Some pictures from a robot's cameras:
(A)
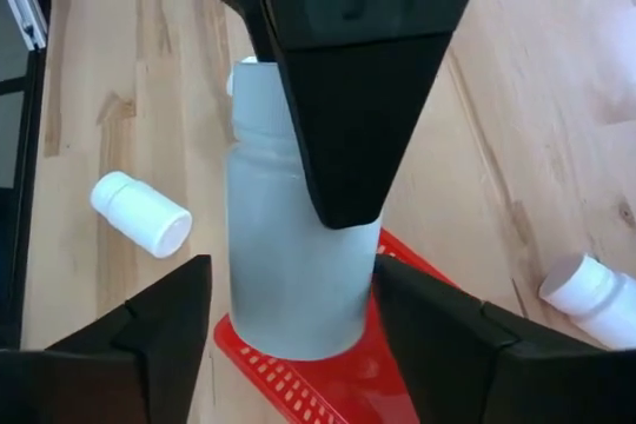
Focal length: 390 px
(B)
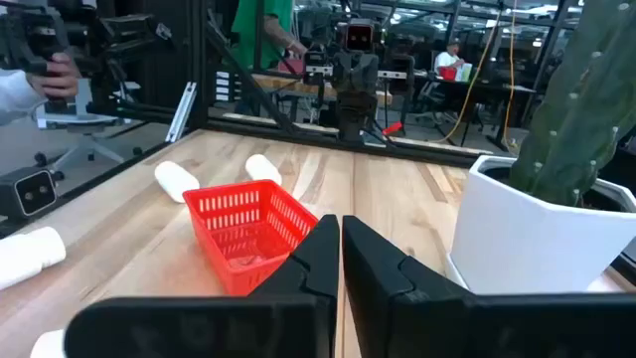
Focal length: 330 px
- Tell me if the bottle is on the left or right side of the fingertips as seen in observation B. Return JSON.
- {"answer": "left"}
